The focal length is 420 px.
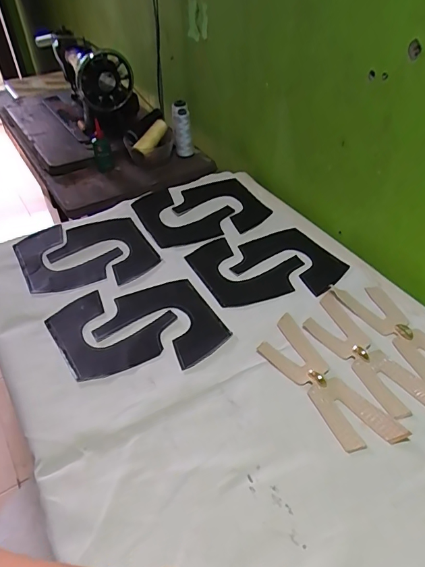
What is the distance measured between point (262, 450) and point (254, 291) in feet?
0.907

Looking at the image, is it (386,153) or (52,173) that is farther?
(52,173)

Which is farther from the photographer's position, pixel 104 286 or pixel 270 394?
pixel 104 286

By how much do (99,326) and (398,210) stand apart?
0.528 meters

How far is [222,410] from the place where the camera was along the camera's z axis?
0.557m

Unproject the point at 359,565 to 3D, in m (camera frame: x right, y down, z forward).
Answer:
(0.153, 0.294, 0.437)

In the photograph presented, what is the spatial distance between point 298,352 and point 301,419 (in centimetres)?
10.8

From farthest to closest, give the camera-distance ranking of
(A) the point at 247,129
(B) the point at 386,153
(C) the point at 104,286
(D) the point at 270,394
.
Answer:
(A) the point at 247,129 → (C) the point at 104,286 → (B) the point at 386,153 → (D) the point at 270,394

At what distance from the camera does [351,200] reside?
2.589 ft

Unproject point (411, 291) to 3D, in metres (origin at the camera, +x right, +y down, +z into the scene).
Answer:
(0.350, 0.015, 0.740)

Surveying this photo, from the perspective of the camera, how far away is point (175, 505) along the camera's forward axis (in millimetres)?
478

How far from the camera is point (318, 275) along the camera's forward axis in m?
0.729

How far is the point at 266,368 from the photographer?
601 mm

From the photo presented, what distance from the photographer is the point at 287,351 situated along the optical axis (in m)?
0.620

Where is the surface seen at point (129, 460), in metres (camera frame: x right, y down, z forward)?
(-0.101, 0.216, 0.511)

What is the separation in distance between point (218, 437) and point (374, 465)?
0.188m

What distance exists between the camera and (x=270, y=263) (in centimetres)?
76.2

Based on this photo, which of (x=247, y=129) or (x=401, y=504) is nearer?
(x=401, y=504)

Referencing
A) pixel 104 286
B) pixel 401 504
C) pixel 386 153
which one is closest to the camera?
pixel 401 504

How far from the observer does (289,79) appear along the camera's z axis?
0.801 m

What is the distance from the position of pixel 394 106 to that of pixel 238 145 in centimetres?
47.9

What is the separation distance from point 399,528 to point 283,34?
75.5 centimetres

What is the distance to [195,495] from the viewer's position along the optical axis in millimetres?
483
